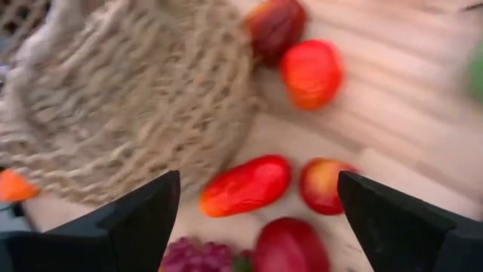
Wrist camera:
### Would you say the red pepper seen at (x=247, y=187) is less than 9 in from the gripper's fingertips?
Yes.

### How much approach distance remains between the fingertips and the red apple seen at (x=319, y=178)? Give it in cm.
About 11.0 cm.

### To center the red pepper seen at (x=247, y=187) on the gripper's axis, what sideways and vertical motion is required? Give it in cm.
Left by 0.2 cm, down by 8.8 cm.

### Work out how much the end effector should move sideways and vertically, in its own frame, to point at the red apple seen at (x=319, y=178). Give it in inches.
Right by 2.6 in, down by 2.5 in.

